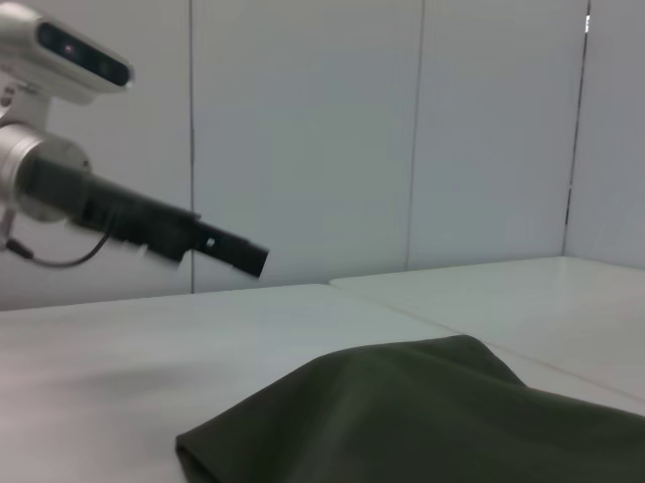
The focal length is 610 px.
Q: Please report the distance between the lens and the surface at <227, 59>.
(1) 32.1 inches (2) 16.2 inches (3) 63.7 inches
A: 1
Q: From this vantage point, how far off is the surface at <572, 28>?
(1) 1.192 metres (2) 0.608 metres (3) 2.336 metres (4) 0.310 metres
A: 1
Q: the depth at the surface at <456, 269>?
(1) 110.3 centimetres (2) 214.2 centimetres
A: 1
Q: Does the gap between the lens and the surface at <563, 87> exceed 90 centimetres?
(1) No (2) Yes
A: 2
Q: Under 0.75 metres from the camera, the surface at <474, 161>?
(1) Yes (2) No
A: 2
